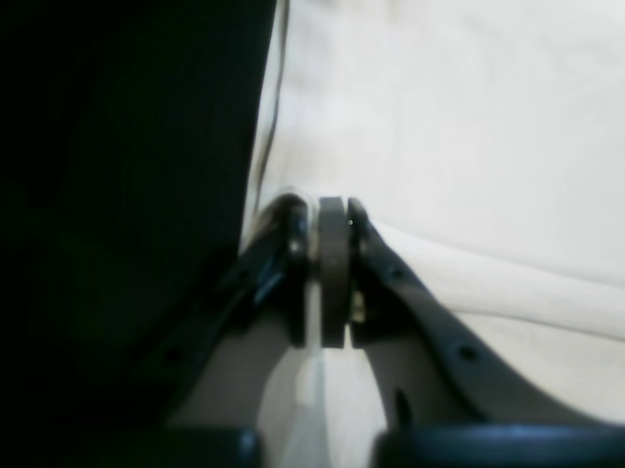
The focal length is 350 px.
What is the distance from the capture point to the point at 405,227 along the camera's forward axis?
0.586 ft

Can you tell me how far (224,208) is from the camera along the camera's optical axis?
168 mm

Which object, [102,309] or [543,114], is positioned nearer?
[102,309]

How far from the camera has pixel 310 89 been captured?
0.191 meters

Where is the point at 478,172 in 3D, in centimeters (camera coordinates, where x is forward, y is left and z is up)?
(19.3, -9.2, 3.4)

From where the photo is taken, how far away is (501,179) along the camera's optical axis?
19.4 centimetres

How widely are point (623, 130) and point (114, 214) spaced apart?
0.297m

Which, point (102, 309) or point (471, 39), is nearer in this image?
point (102, 309)

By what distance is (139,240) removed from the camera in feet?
0.524

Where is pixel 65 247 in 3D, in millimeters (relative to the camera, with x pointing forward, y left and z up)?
(155, 106, -6)

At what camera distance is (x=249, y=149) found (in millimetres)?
177

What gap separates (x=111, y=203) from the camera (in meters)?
0.162

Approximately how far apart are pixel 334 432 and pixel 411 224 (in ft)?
0.336

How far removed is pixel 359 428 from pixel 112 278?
0.404 ft

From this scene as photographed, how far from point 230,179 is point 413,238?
0.313 feet

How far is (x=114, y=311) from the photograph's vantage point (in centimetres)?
15.1

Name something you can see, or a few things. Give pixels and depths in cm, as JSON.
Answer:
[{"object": "T-shirt", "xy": [486, 162], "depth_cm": 19.5}, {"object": "black tablecloth", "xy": [63, 194], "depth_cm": 16.1}]
